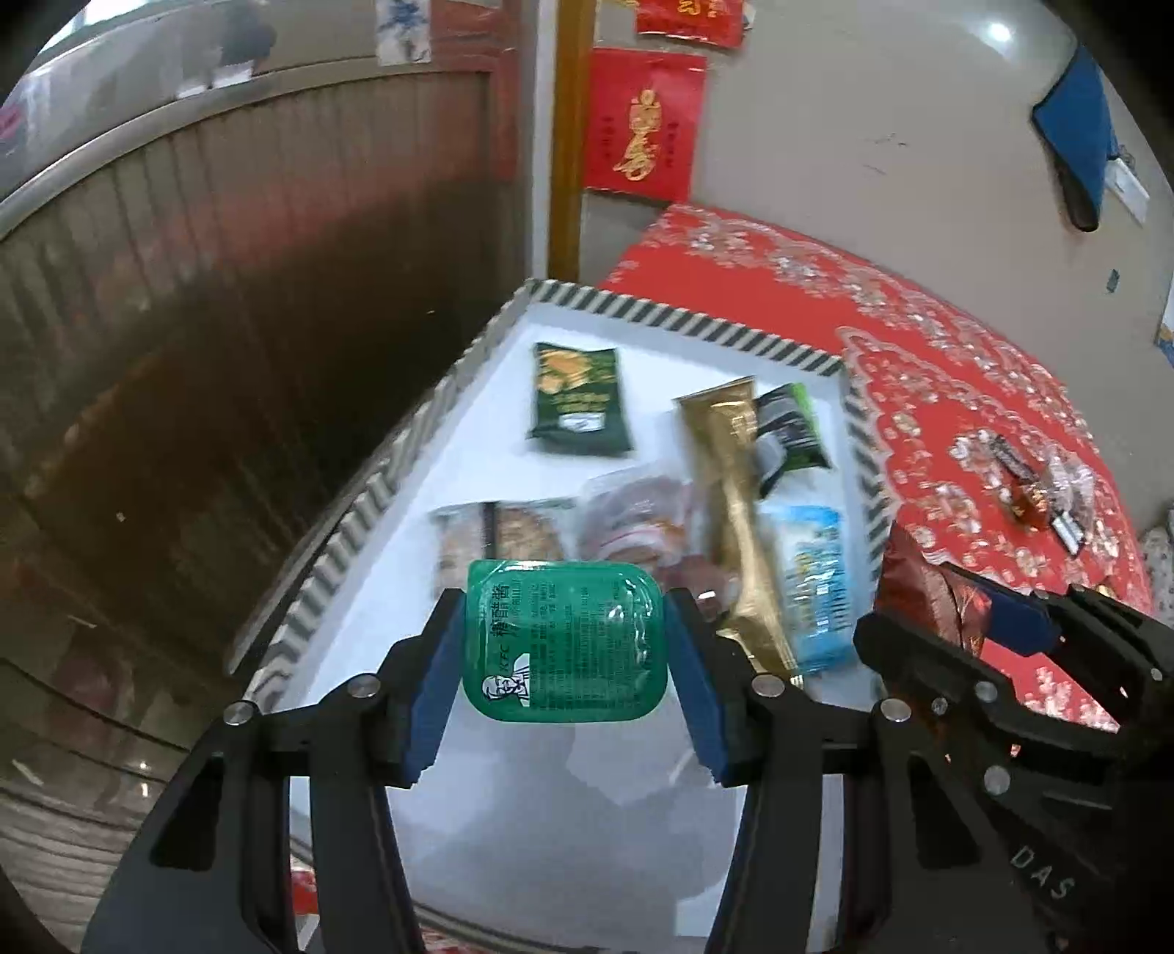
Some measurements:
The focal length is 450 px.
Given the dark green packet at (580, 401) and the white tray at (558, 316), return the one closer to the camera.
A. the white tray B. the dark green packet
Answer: B
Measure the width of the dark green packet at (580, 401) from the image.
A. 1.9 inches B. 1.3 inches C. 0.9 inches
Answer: A
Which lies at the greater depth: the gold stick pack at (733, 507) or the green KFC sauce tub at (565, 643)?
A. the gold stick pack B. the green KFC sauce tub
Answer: A
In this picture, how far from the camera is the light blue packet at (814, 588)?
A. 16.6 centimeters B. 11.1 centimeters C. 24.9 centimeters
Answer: A
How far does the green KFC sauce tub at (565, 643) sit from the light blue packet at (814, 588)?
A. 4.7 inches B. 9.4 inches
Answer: A
